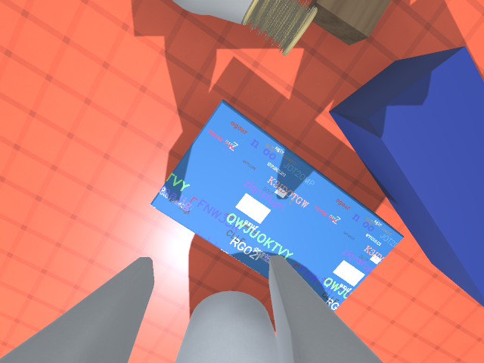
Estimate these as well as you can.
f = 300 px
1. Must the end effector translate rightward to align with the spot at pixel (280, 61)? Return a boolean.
True
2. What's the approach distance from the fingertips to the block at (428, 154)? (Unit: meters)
Approximately 0.022 meters
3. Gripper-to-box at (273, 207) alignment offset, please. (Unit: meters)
0.029 meters right, then 0.012 meters up
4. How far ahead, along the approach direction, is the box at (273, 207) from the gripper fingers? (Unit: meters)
Approximately 0.038 meters
